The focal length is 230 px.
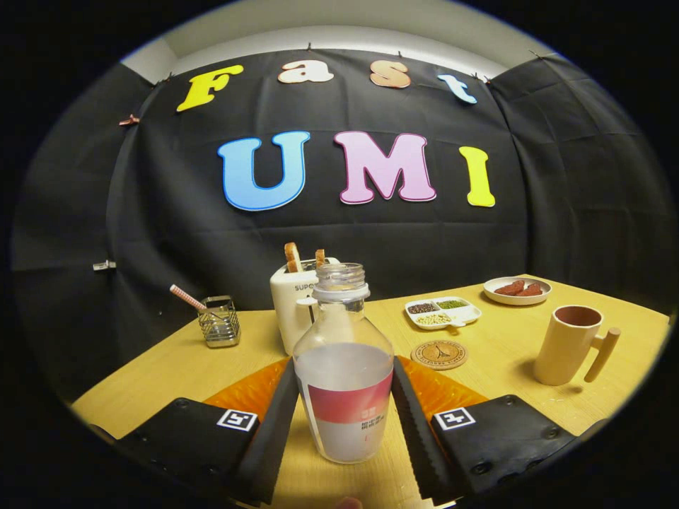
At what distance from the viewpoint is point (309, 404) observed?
4.41 inches

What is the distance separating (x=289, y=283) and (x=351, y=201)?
1.468 ft

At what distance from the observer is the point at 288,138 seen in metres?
0.659

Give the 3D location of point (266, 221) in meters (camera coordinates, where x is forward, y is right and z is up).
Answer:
(0.659, -0.217, 0.113)

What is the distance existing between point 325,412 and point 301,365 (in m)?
0.039

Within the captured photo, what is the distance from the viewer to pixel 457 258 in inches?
30.39

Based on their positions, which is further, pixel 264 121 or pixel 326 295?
pixel 264 121

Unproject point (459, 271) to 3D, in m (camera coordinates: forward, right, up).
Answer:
(0.778, 0.444, -0.071)

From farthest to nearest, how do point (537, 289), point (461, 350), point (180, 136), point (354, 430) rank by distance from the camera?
point (180, 136) > point (537, 289) > point (461, 350) > point (354, 430)

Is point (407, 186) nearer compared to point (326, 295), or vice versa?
point (326, 295)

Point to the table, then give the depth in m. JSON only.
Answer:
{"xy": [173, 372], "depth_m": 0.270}

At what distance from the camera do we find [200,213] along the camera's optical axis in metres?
0.616

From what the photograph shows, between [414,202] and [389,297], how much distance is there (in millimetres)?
370

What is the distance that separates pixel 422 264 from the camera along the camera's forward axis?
0.744 m

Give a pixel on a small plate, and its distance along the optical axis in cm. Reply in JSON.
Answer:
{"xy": [517, 290], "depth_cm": 46.8}

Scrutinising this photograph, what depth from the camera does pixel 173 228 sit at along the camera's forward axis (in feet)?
1.970

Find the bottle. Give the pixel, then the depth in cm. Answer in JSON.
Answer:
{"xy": [344, 375], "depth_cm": 10.4}

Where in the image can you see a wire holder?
(220, 325)

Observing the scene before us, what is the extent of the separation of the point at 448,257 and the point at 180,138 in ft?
3.624

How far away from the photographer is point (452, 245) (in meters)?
0.764

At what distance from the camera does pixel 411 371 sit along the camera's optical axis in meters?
0.115
